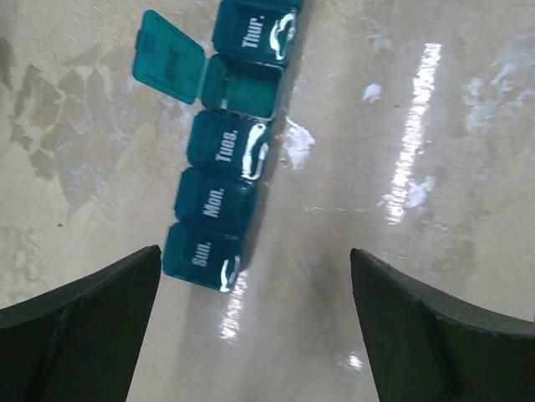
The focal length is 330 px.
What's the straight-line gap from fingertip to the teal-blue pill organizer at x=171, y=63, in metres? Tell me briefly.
The teal-blue pill organizer at x=171, y=63 sits 0.093 metres from the gripper's fingertips.

